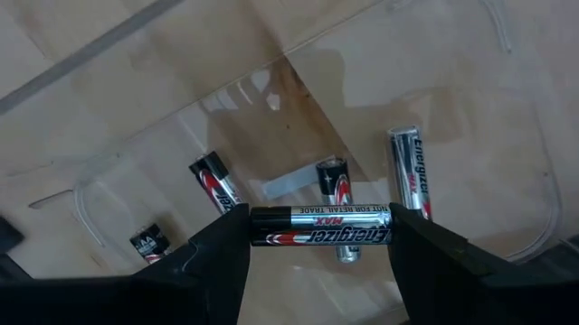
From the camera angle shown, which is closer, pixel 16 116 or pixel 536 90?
pixel 536 90

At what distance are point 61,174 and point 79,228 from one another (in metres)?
0.032

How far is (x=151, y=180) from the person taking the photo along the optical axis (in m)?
0.153

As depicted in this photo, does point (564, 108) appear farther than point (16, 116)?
No

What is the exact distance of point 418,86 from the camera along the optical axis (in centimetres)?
12.9

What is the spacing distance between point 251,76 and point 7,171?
0.145 meters

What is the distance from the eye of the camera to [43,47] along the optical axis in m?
0.139

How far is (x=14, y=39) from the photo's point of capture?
0.139 m

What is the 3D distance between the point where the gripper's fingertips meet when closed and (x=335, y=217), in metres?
0.014

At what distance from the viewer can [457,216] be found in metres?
0.144

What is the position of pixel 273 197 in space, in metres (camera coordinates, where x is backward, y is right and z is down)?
(-0.148, -0.009, 0.017)

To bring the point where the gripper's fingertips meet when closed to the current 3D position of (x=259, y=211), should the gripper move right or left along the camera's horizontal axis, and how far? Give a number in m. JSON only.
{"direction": "left", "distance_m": 0.021}

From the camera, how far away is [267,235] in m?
0.095

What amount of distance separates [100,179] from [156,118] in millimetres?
48

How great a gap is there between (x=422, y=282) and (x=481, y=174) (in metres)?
0.086

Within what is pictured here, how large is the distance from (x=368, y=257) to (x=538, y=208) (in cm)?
8.5

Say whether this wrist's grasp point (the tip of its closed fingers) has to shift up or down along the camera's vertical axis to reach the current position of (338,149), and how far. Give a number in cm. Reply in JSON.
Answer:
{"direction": "up", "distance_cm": 2.6}

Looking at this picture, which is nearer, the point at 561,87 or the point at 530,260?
the point at 561,87

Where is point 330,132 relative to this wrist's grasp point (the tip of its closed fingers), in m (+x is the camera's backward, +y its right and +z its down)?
(-0.029, 0.008, -0.034)

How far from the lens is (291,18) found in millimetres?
127

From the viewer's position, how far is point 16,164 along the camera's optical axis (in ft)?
0.517

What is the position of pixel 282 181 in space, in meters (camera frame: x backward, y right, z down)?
(-0.146, -0.004, 0.009)

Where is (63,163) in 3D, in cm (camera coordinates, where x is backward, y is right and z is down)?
(-15.5, -12.1, 0.0)

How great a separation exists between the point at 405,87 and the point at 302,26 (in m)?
0.052

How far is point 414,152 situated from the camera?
12.7 centimetres
